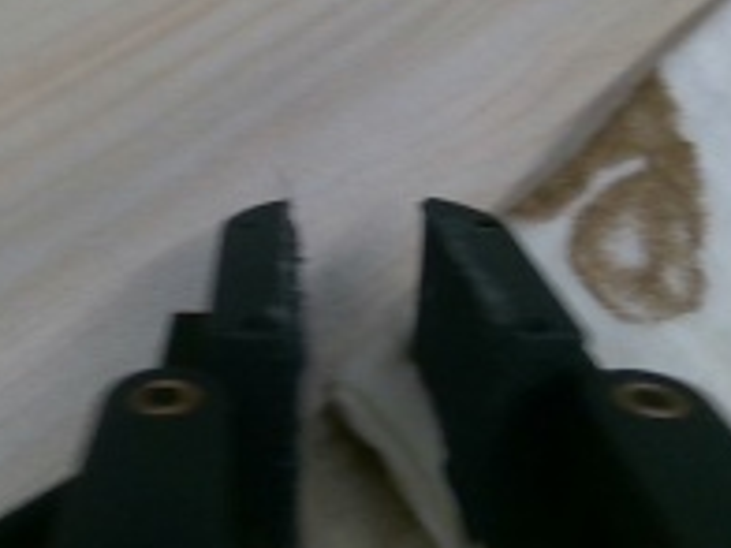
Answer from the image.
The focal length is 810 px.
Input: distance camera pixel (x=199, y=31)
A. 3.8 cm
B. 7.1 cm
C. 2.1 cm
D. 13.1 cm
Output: D.
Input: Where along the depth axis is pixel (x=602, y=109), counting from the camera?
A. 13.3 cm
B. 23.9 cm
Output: A.
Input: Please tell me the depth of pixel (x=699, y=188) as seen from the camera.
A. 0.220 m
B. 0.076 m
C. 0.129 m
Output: C.
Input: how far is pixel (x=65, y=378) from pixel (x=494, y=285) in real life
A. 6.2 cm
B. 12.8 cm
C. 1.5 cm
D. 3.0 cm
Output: A.
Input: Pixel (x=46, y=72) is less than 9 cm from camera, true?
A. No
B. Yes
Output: A.
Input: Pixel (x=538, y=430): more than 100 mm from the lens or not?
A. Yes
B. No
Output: B.
